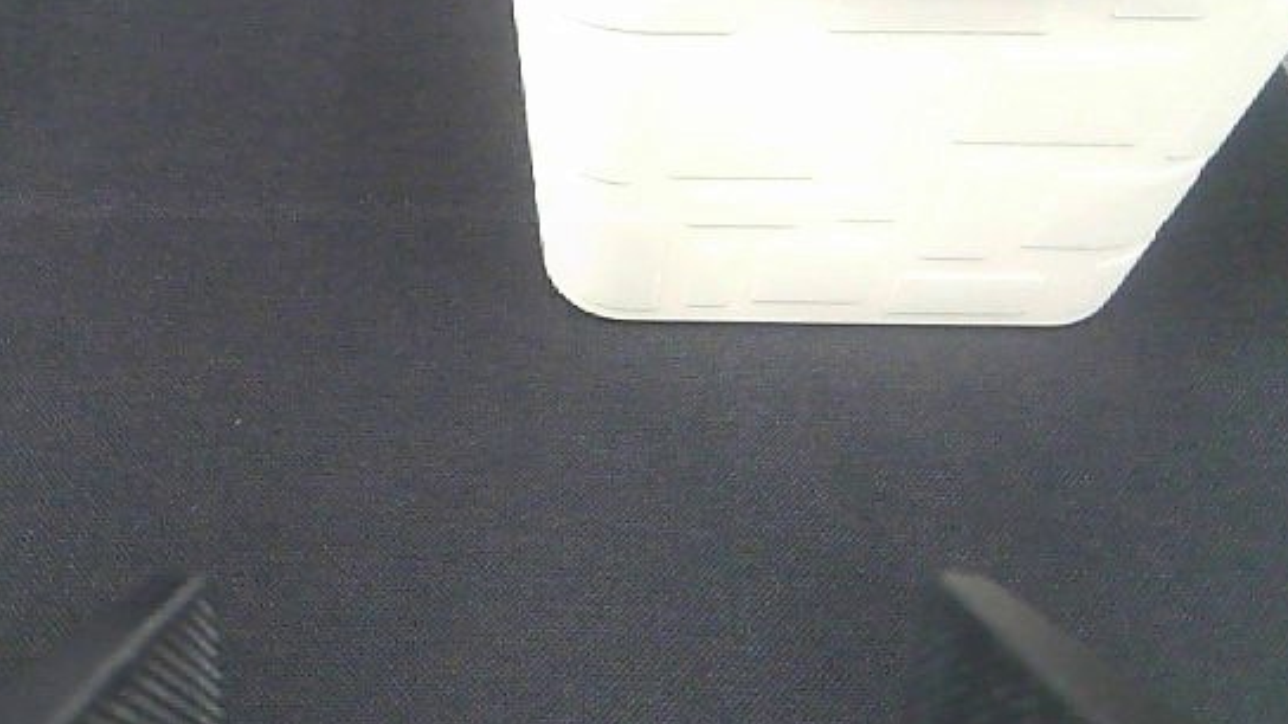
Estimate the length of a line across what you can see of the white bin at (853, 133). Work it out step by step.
Actual size: about 20.1 cm
Opposite edges: (522, 75), (1270, 75)
Size in pixels = 1270 - 522 = 748 px
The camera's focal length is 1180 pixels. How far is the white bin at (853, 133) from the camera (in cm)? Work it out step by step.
Distance from the camera = focal length * actual size / size in pixels = 1180 * 20.1 / 748 = 31.7 cm
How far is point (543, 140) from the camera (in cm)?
35.9
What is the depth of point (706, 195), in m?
0.36
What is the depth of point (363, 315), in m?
0.42
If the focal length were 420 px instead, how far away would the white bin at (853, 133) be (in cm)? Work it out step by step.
Distance from the camera = focal length * actual size / size in pixels = 420 * 20.1 / 748 = 11.3 cm
